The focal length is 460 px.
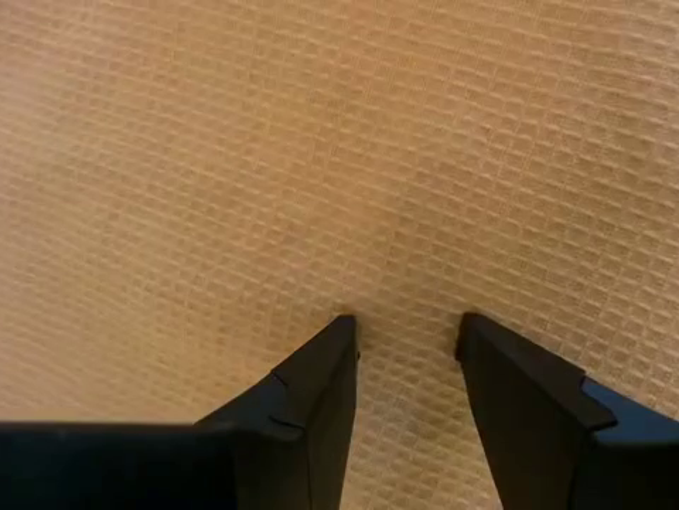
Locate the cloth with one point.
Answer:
[403,340]

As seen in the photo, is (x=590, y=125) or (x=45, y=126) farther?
(x=45, y=126)

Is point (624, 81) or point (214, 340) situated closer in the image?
point (624, 81)

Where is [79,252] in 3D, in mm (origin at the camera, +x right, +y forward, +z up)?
(-69, 124, 1)

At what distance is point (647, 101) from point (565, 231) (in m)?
0.029

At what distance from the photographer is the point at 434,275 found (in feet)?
0.337

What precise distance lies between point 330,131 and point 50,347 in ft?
0.319

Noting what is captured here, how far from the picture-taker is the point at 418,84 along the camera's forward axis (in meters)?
0.099

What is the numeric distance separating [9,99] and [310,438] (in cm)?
12.4

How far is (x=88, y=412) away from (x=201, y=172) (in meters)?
0.073

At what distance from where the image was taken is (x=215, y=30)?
0.110 meters

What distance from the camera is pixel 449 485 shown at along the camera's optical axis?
107mm

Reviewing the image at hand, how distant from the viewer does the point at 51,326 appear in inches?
5.01

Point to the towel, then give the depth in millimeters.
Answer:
[396,289], 105 millimeters

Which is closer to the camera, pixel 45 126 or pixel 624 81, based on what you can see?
pixel 624 81

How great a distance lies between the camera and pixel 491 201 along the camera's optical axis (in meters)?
0.098

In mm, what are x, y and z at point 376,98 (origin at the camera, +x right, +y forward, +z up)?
(8, 102, 35)

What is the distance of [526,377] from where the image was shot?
71mm

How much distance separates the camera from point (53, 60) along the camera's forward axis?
12.1cm
